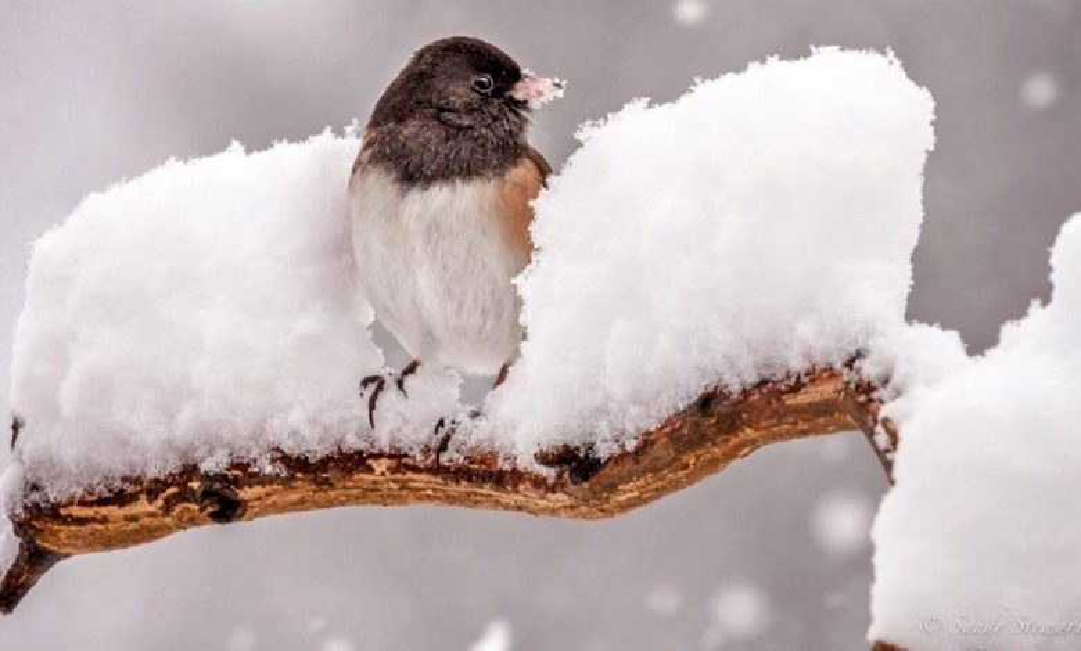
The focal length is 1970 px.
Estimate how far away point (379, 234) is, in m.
0.515
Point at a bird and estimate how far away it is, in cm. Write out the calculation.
Location: (449, 208)
Opposite edges: (374, 424), (463, 36)
Span in pixels = √((463 - 374)² + (424 - 36)²) = 398 px
Real span ≈ 10.7 cm
Distance = focal length · real span / span in pixels = 1970 · 10.7 / 398 = 53.0 cm
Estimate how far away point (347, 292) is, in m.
0.522
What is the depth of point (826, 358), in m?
0.407
